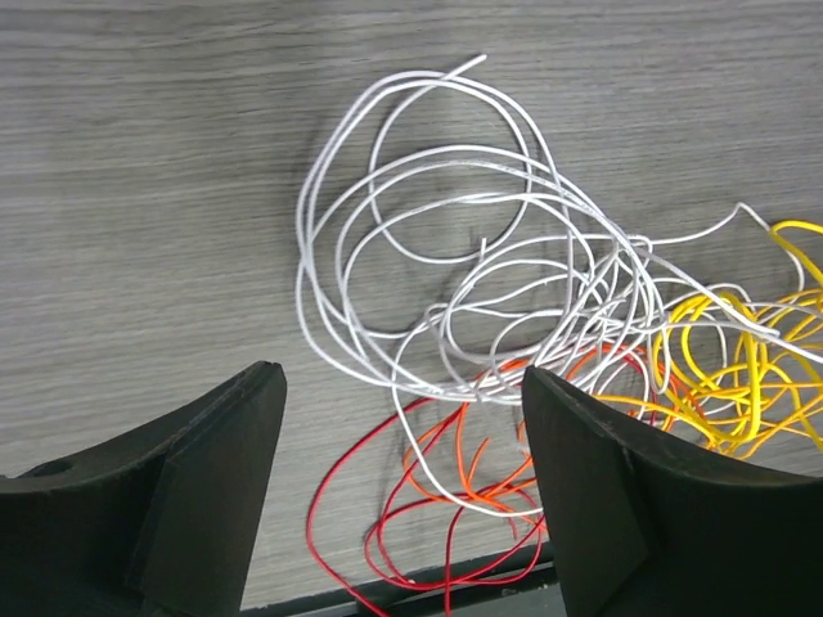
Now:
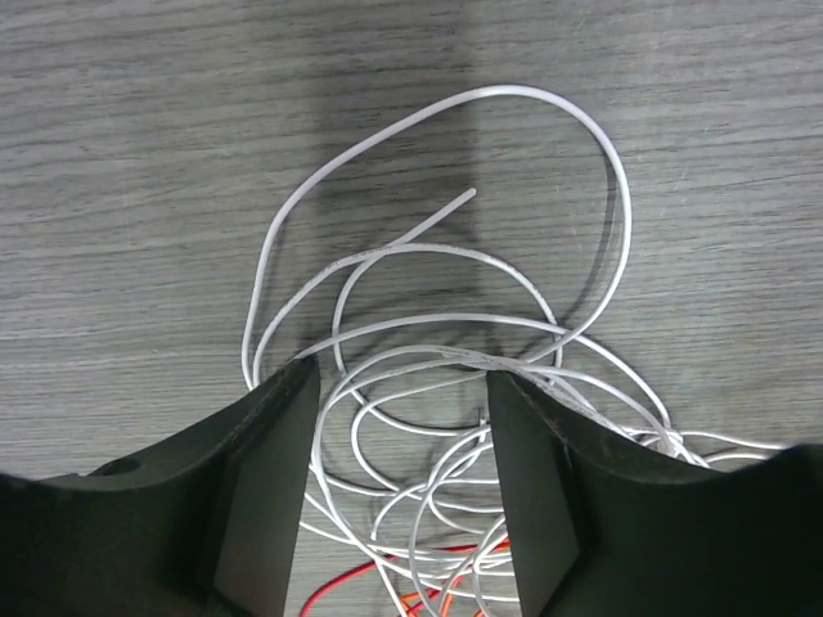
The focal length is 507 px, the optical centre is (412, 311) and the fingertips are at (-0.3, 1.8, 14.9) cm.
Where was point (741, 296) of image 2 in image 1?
[644, 131]
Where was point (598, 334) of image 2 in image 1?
[557, 163]
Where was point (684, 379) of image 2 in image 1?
[615, 204]
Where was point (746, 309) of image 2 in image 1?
[647, 142]
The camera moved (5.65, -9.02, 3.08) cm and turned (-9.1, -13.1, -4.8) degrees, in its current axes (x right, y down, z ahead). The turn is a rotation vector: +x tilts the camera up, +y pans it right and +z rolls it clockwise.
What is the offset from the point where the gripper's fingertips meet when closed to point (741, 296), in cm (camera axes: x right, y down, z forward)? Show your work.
Same point in image 1: (644, 131)
Lens distortion: small
Corrected for the turn = (644, 131) rotated by (9.1, 13.1, 4.8) degrees = (854, 26)
Parallax in y = 26 - 296 = -270 px
Pixels from centre = 26 - 311 = -285 px
Depth = (focal length * move down - pixels from centre * move ahead) / parallax = (507 * (-9.02) - (-285) * 3.08) / (-270) = (-4573.14 - (-877.8)) / (-270) = -3695.34 / (-270) = 13.7 cm
Right of the camera = (x - centre x) * depth / focal length = (741 - 412) * 13.7 / 507 = 8.9 cm
Down from the camera = (y - centre y) * depth / focal length = (296 - 311) * 13.7 / 507 = -0.4 cm
From the fingertips = (right, down, depth) - fingertips = (8.9, -0.4, 13.7) - (-0.3, 1.8, 14.9) = (9.2, -2.2, -1.2) cm
Would closing now pinch that exact spot? no
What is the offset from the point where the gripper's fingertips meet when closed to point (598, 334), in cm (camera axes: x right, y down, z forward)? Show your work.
Same point in image 1: (557, 163)
Lens distortion: small
Corrected for the turn = (557, 163) rotated by (9.1, 13.1, 4.8) degrees = (727, 69)
Parallax in y = 69 - 334 = -265 px
Pixels from centre = 69 - 311 = -242 px
Depth = (focal length * move down - pixels from centre * move ahead) / parallax = (507 * (-9.02) - (-242) * 3.08) / (-265) = (-4573.14 - (-745.36)) / (-265) = -3827.78 / (-265) = 14.4 cm
Right of the camera = (x - centre x) * depth / focal length = (598 - 412) * 14.4 / 507 = 5.3 cm
Down from the camera = (y - centre y) * depth / focal length = (334 - 311) * 14.4 / 507 = 0.7 cm
From the fingertips = (right, down, depth) - fingertips = (5.3, 0.7, 14.4) - (-0.3, 1.8, 14.9) = (5.6, -1.1, -0.5) cm
Would closing now pinch that exact spot? no
